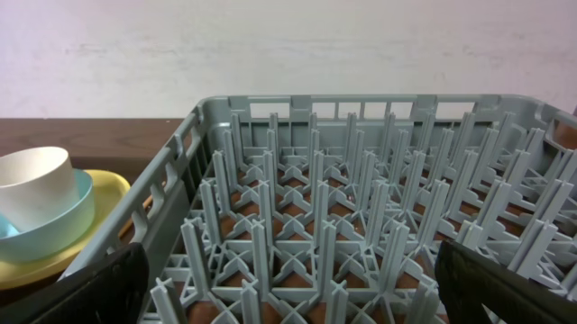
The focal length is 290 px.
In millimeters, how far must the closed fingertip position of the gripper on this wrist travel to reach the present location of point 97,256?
157

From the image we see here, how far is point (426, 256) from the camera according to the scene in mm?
284

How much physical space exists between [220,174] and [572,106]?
665 mm

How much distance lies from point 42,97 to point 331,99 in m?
0.614

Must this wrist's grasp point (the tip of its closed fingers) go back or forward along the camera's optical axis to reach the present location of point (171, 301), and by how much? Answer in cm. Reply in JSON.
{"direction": "forward", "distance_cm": 8.4}

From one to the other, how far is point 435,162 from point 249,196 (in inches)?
9.70

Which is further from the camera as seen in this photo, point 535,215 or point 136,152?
point 136,152

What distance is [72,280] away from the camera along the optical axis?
0.224 ft

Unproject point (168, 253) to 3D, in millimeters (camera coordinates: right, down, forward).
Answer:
(-116, 91, 286)

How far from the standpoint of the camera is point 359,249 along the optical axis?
29.4 cm

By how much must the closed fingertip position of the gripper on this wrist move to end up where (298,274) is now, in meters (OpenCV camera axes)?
(0.012, 0.072, 0.179)

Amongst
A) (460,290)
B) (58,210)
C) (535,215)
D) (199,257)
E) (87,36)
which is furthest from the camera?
(87,36)

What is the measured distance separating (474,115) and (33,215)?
0.560 m

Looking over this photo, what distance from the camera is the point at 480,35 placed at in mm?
501

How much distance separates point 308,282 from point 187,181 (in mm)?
184

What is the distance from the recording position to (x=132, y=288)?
0.087m

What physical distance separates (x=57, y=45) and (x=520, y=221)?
0.797m

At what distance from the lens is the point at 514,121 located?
0.437 m

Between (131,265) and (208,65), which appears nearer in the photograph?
(131,265)

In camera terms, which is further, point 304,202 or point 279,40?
point 279,40

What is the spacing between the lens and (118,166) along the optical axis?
45.4 cm

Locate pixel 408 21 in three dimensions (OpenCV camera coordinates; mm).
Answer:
(211, -240, 498)

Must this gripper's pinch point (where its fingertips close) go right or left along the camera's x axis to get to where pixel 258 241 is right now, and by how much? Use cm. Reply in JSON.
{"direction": "left", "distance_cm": 2.1}

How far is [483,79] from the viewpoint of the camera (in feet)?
1.759

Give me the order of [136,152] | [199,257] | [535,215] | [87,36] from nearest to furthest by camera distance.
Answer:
[199,257] → [535,215] → [136,152] → [87,36]

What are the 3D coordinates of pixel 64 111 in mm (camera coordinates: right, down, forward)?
(-482, -108, 631)

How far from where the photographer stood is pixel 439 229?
319 mm
